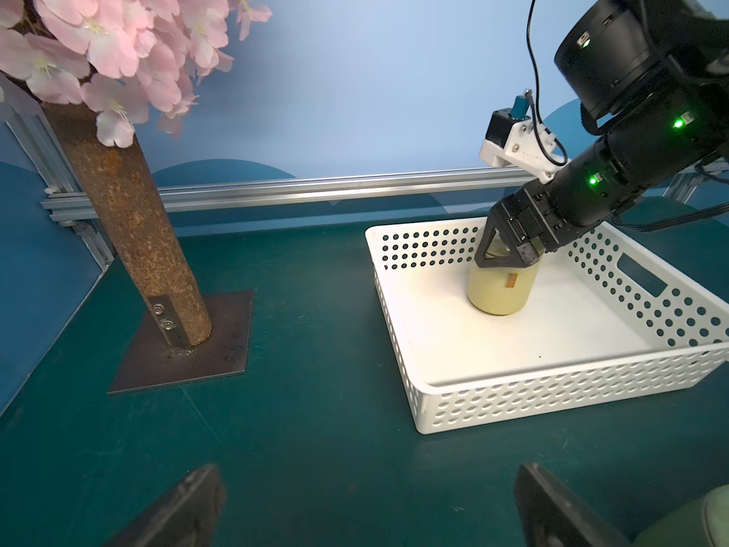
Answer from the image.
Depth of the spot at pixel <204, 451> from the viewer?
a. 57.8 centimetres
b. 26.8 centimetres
b
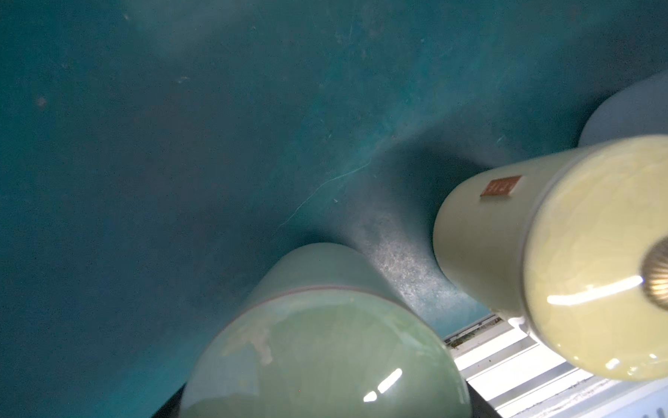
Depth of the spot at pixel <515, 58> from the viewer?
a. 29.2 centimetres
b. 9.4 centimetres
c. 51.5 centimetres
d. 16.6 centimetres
d
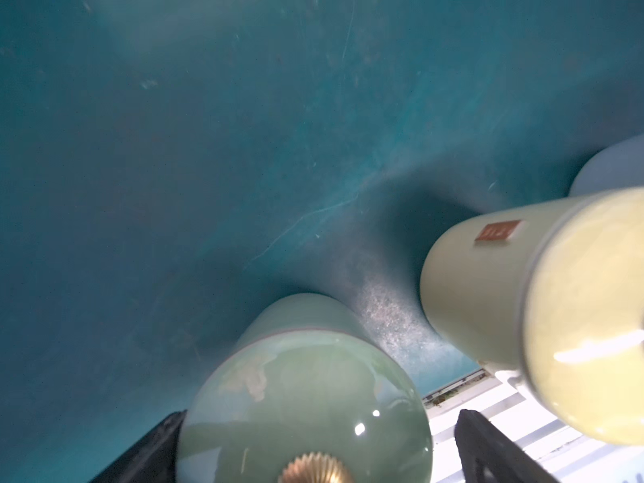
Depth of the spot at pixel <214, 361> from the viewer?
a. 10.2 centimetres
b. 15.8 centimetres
b
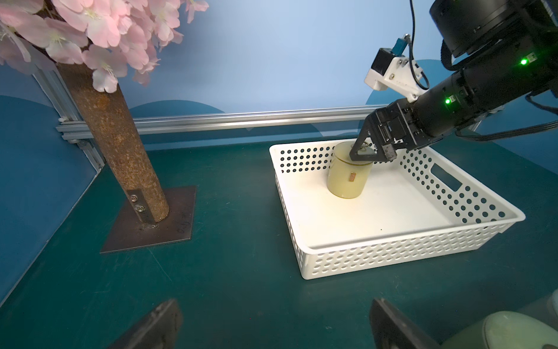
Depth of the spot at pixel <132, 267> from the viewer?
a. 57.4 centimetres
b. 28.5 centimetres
b
